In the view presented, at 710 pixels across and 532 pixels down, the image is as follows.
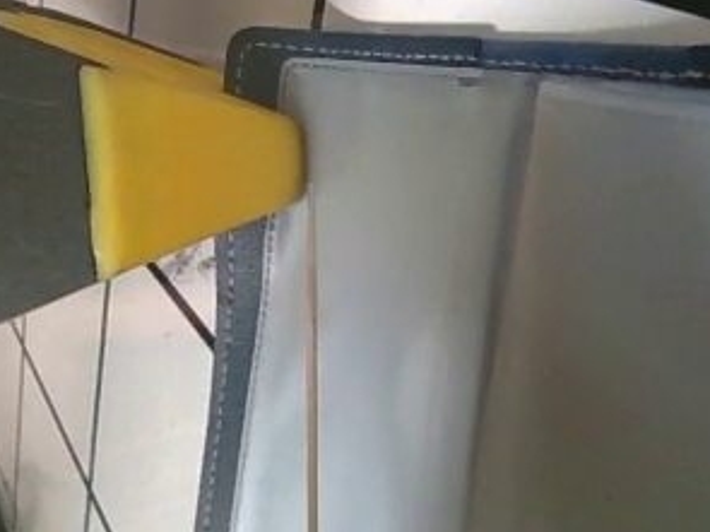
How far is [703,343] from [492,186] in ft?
0.133

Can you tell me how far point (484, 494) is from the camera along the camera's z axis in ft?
0.438

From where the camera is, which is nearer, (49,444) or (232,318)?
(232,318)

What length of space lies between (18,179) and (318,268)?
0.053 m

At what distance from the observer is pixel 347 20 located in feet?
0.535

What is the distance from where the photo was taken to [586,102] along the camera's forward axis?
0.378 ft

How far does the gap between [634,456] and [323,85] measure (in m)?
0.085

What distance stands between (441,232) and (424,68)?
0.96 inches

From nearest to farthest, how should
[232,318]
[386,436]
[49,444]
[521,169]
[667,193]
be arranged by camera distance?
1. [667,193]
2. [521,169]
3. [386,436]
4. [232,318]
5. [49,444]

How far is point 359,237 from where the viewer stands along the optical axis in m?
0.158

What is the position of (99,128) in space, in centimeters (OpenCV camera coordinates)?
(-4.0, -2.2, 14.8)

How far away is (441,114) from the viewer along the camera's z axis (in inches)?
5.51

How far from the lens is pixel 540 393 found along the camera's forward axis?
0.122 meters

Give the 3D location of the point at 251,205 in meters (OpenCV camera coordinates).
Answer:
(-0.018, -0.010, 0.163)

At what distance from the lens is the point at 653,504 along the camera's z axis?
0.348 ft

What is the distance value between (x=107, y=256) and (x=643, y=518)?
90 mm

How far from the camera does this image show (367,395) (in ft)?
0.522

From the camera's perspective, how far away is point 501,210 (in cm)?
12.9

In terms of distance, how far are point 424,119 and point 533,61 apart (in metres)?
0.024

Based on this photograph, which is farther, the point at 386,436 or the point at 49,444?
the point at 49,444

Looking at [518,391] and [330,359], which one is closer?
[518,391]

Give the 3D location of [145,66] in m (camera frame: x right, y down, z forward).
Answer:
(-0.037, -0.035, 0.165)

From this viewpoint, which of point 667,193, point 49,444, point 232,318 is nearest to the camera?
point 667,193
